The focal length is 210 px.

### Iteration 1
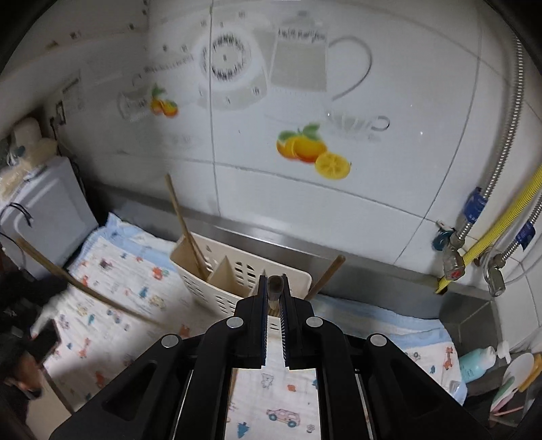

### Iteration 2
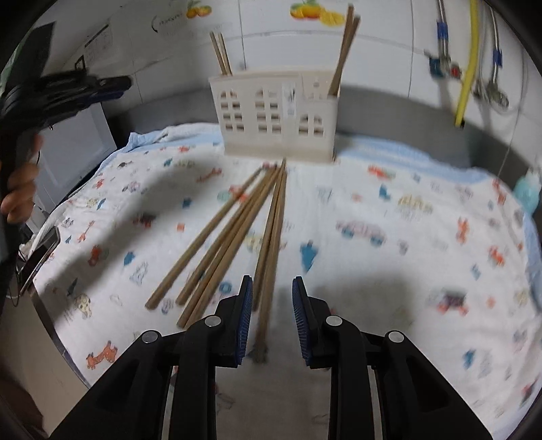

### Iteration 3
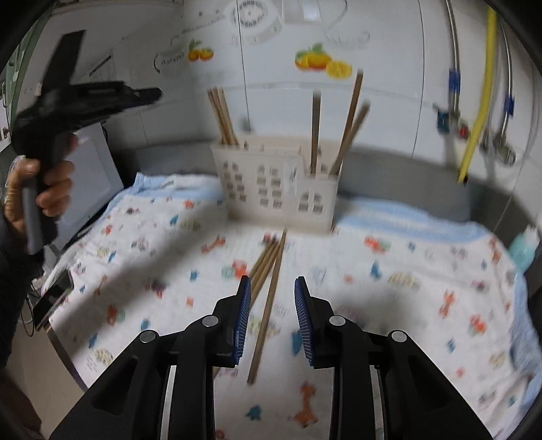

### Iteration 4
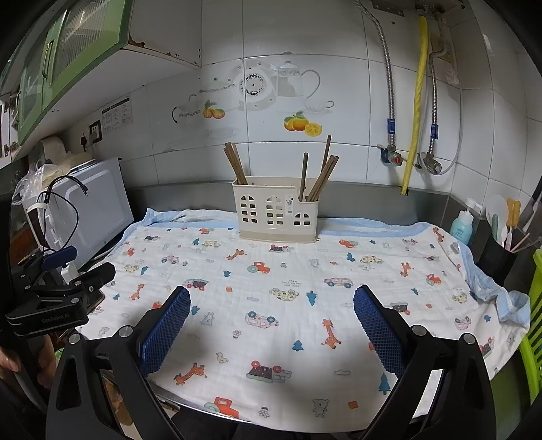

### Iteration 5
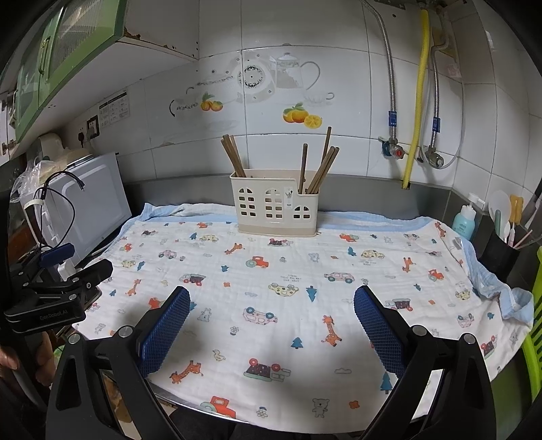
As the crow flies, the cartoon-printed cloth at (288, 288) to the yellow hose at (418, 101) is 53.7 cm.
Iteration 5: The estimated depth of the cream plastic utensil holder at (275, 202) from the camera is 45.1 cm.
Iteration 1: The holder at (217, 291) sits 25.3 cm from the camera.
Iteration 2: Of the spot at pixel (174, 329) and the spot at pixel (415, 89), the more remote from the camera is the spot at pixel (415, 89).
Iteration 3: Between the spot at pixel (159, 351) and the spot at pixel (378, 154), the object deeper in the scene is the spot at pixel (378, 154).
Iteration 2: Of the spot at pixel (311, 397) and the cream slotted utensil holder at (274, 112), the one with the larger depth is the cream slotted utensil holder at (274, 112).
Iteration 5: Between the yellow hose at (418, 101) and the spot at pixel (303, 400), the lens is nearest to the spot at pixel (303, 400).
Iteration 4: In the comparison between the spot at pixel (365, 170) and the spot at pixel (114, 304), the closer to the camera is the spot at pixel (114, 304).
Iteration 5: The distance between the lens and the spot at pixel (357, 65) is 37.1 cm.
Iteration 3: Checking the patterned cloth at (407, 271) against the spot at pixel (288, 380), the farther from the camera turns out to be the patterned cloth at (407, 271).
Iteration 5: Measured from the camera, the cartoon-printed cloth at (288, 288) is 35.1 cm away.
